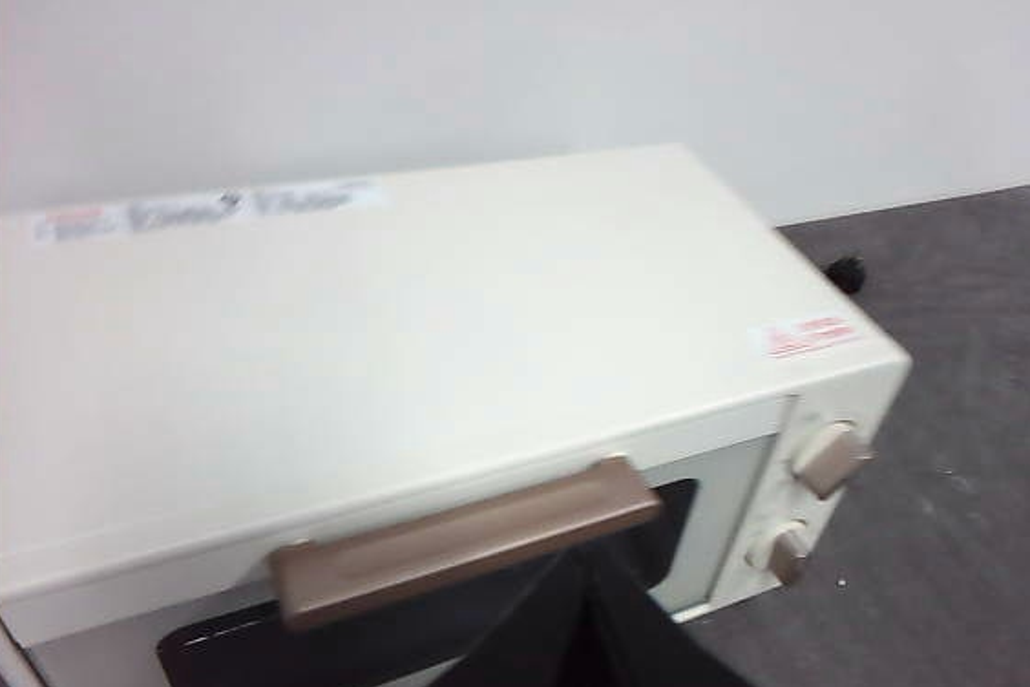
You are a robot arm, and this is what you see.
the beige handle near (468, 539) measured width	0.026 m
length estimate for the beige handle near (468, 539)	0.133 m
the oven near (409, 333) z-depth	0.335 m
